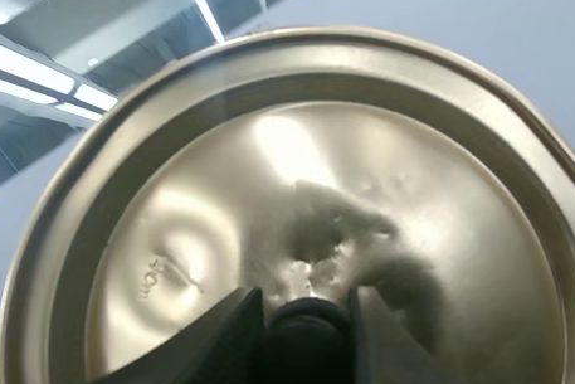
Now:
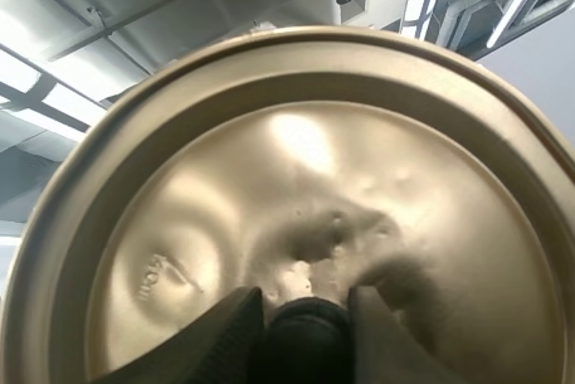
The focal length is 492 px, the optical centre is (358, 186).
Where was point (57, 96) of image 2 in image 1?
out of view
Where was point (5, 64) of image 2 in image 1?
out of view
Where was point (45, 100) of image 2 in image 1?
out of view
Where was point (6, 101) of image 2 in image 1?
out of view
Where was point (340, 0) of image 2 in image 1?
out of view
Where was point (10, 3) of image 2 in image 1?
out of view
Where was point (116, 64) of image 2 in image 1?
out of view
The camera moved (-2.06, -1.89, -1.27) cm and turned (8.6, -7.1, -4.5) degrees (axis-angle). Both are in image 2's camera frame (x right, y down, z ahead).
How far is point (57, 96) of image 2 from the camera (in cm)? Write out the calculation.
Match in image 1: out of view, so can't triangulate
Depth by eye: about 123.0 cm
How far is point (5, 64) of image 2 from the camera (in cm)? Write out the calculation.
Match in image 1: out of view, so can't triangulate
Depth by eye: about 104.9 cm
